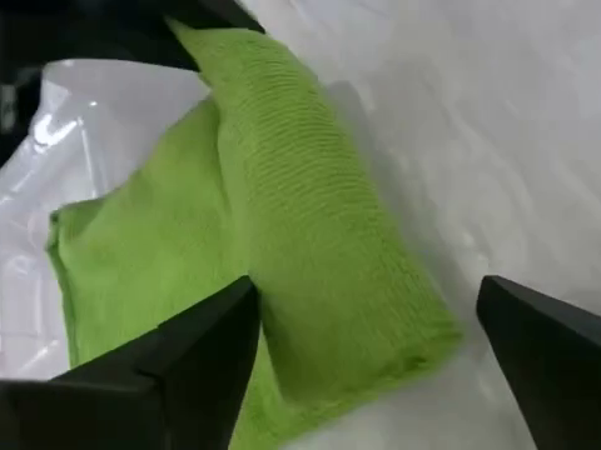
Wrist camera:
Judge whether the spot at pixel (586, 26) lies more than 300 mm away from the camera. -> No
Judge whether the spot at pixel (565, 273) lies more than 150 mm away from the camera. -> No
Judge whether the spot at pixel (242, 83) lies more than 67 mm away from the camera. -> Yes
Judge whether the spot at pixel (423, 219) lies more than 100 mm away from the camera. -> Yes
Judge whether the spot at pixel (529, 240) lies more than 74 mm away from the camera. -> Yes
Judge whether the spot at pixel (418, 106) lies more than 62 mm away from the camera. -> Yes
